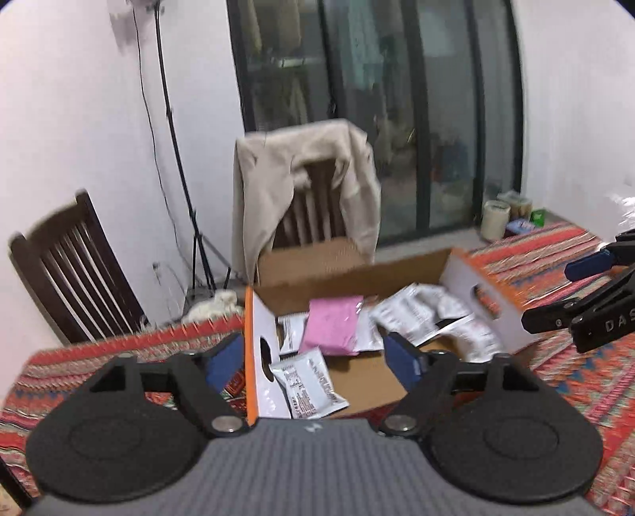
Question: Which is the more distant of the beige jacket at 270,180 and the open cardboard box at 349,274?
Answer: beige jacket

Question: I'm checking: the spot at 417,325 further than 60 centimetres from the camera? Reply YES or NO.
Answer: NO

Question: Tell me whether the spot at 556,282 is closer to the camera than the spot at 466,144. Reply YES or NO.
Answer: YES

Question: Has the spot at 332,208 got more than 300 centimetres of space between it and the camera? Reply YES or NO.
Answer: NO

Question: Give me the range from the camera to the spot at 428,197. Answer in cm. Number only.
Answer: 203

